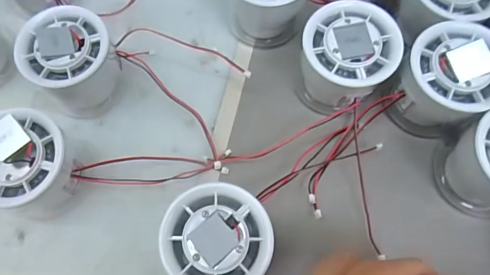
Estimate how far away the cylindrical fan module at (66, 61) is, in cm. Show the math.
Edges: (75, 5), (75, 115)
Physical span ≈ 7.3 cm
Apparent span = 115 − 5 = 110 px
Focal length ≈ 390 px
Distance from the camera = focal length × physical span ÷ apparent span = 390 × 7.3 ÷ 110 = 25.9 cm
